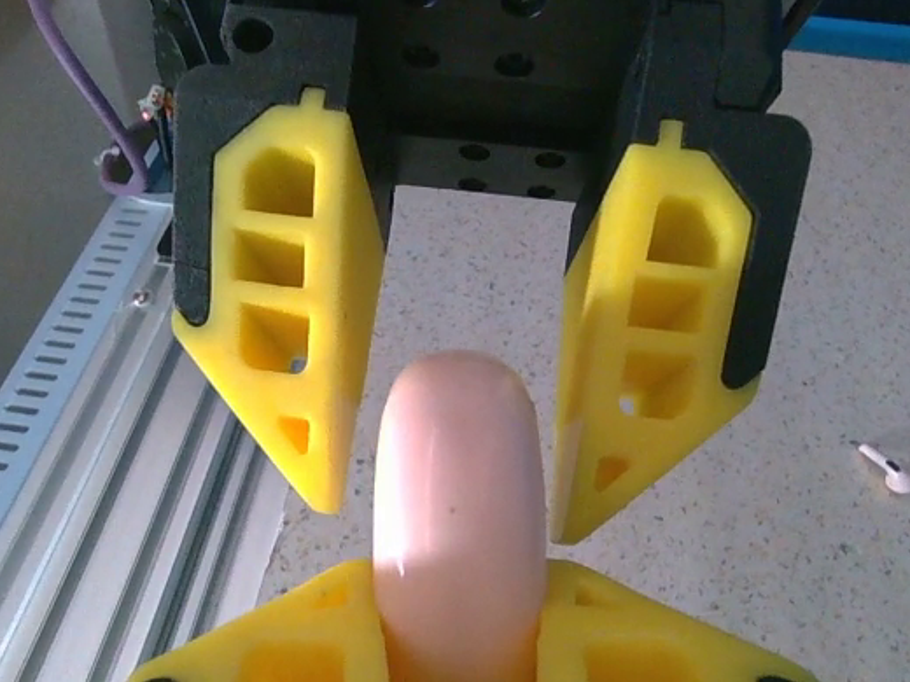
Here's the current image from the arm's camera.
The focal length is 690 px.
The white earbud seen at (889, 469) left of the gripper? Write 1 for yes and 0 for no.
Answer: 0
From the tips of the fingers, how far forward along the approach axis is the white earbud seen at (889, 469)? Reply in plain English.
Answer: About 22.2 cm.
